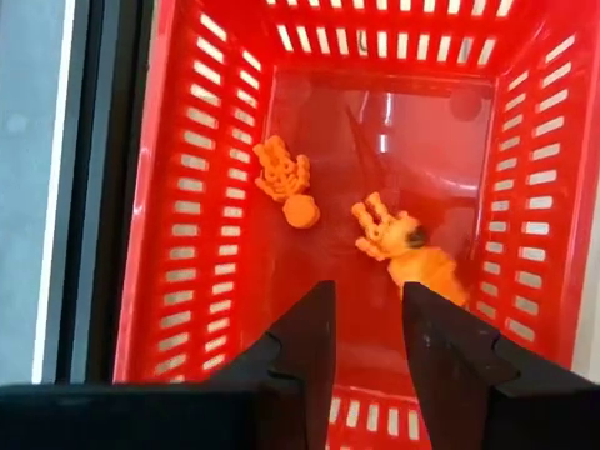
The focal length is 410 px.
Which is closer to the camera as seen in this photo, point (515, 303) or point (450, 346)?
point (450, 346)

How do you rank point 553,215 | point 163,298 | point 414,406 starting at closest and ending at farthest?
point 553,215 < point 163,298 < point 414,406

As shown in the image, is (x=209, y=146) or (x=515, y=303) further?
(x=209, y=146)

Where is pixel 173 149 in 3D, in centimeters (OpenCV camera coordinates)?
(-3.6, -2.1, 11.8)

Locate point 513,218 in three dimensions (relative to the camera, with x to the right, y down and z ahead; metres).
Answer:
(0.066, -0.002, 0.120)

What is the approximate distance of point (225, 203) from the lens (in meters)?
0.145

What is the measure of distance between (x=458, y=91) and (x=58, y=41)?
0.177 m

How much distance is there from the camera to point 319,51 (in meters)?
0.147

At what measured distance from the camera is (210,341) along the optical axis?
14.8cm

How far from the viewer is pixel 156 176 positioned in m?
0.114

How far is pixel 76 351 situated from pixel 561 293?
6.64 inches

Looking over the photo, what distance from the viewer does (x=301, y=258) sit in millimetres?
157

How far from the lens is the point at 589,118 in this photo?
87 millimetres

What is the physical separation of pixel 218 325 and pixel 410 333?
3.16 inches

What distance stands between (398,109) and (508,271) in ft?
0.231

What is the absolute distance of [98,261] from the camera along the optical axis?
163mm

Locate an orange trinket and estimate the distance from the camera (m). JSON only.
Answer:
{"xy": [411, 254], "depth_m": 0.137}

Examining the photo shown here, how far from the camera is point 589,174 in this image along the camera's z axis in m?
0.087
